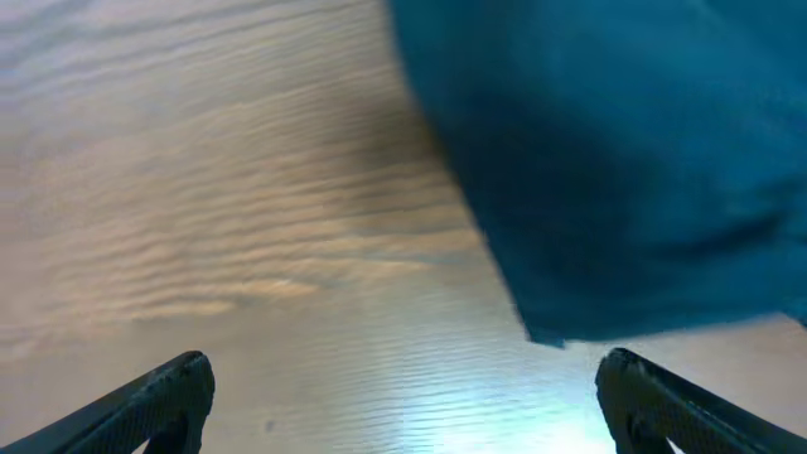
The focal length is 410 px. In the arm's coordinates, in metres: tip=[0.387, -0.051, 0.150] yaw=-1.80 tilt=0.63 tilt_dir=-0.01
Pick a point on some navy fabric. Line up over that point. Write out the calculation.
Navy fabric: at (614, 107)
Where the gripper would land: (445, 323)
Offset right in the image ≈ 0.104 m
Offset up in the image ≈ 0.131 m
Image right, in the arm's axes = (cos(yaw), sin(yaw)) = (cos(-1.80), sin(-1.80)) = (-0.227, -0.974)
Image up, in the arm's axes = (-sin(yaw), cos(yaw)) = (0.974, -0.227)
Move = offset right × image right + offset up × image up = 0.104 × (-0.227, -0.974) + 0.131 × (0.974, -0.227) = (0.104, -0.131) m
New position = tip + move = (0.387, -0.051) + (0.104, -0.131) = (0.491, -0.182) m
Length of the move = √(0.104² + (-0.131)²) = 0.167 m
Already lined up (within 0.02 m)? 0.167 ≥ 0.02, so no
